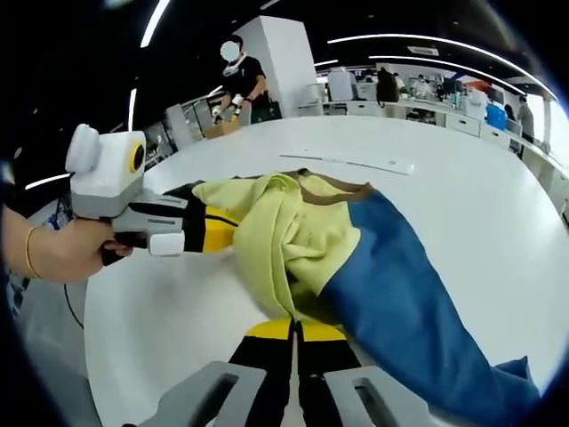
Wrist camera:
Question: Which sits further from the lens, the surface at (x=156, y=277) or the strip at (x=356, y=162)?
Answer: strip at (x=356, y=162)

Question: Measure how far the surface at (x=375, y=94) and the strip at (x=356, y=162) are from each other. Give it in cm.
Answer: 204.4

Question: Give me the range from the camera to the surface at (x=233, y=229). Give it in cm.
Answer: 16.8

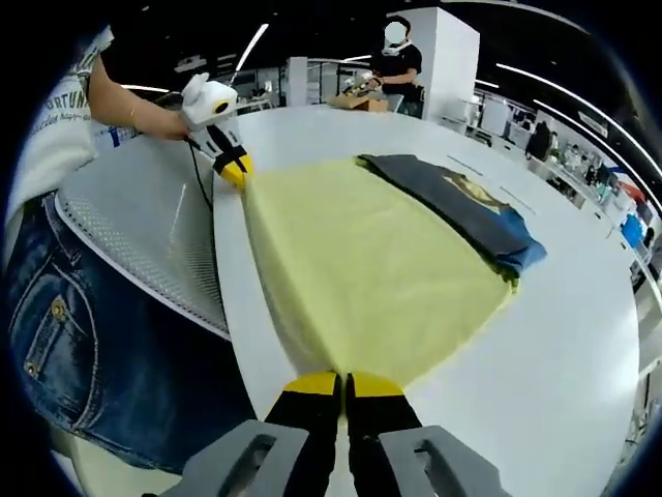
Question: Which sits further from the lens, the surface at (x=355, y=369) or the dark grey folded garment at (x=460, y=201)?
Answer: dark grey folded garment at (x=460, y=201)

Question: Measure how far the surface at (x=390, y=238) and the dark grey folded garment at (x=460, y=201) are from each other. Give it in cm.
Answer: 16.8

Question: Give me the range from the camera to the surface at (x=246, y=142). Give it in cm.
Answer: 52.2

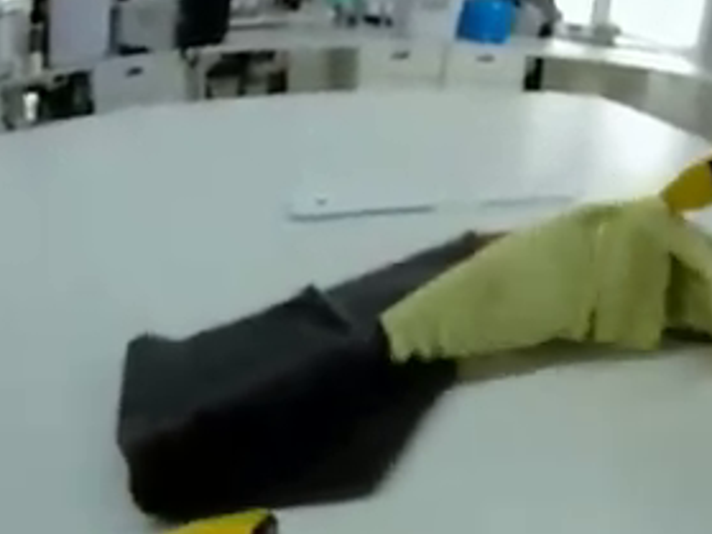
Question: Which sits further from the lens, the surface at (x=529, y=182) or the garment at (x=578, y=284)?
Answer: surface at (x=529, y=182)

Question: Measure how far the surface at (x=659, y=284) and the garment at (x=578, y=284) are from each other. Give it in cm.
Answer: 5.2

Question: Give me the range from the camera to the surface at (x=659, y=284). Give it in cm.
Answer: 28.1

